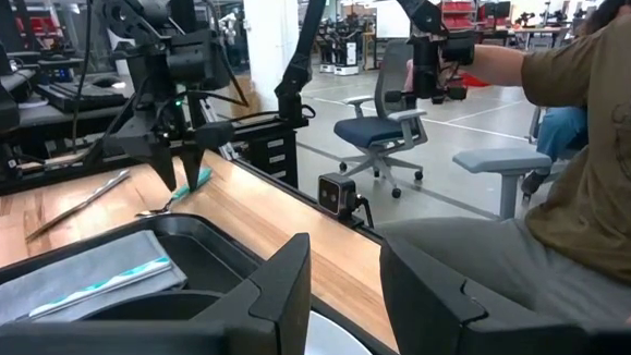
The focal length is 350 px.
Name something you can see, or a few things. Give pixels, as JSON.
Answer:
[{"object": "office chair", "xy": [381, 130]}, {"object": "olive shirt", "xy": [622, 151]}]

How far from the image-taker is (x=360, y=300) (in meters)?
0.336

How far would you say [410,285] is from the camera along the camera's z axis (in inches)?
3.12

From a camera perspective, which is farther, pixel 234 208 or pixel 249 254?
pixel 234 208

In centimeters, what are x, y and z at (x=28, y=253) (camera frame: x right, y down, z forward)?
(-37.8, 10.0, 45.5)

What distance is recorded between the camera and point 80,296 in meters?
0.323

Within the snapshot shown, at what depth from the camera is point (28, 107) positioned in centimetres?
112.8

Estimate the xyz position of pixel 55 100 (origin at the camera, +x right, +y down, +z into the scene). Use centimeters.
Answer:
(-82.4, -24.3, 110.9)

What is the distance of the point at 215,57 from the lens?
45.5 cm

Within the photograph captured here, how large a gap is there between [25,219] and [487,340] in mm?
697

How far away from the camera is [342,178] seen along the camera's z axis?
0.476 meters

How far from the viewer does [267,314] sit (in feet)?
0.196

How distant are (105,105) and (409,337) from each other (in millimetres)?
1216

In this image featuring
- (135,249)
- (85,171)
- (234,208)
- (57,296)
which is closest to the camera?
(57,296)

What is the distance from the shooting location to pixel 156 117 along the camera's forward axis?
0.455m

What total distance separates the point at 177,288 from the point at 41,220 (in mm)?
353

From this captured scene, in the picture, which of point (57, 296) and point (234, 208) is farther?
point (234, 208)

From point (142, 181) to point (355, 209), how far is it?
1.416ft
